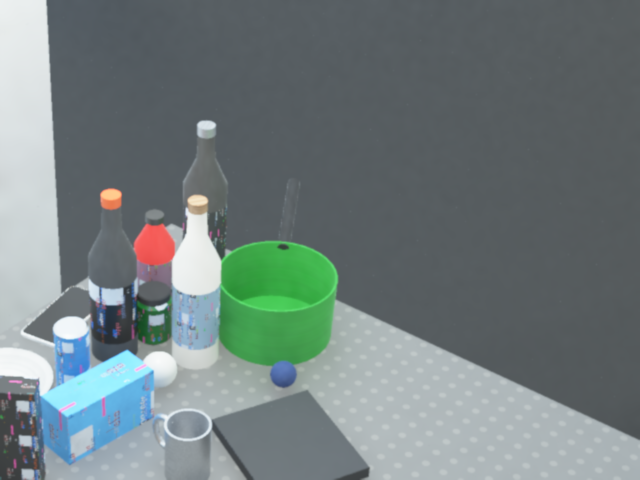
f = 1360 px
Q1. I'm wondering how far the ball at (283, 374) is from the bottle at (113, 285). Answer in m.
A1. 0.30m.

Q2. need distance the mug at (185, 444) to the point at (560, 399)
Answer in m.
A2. 1.70m.

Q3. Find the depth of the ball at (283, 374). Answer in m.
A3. 2.16m.

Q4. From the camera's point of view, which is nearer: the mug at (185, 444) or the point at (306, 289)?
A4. The mug at (185, 444).

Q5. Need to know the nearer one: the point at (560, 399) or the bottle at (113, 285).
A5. The bottle at (113, 285).

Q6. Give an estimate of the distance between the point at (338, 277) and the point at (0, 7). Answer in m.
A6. 1.61m.

